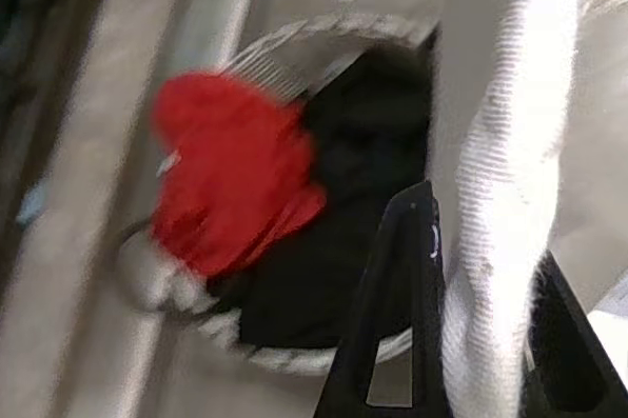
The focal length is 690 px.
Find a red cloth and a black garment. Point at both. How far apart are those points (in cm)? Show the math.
Red cloth: at (239, 196), depth ≈ 64.1 cm
Black garment: at (366, 115), depth ≈ 66.2 cm
Gap in the image plane ≈ 14.2 cm
Depth gap = 66.2 − 64.1 = 2.1 cm
Distance = √(gap in the image plane² + depth gap²) = √(14.2² + 2.1²) = 14.4 cm
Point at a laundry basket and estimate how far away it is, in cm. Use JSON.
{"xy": [291, 62], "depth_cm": 72.1}
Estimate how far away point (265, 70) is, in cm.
71.6
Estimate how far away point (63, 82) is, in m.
0.771
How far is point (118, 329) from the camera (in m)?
0.848
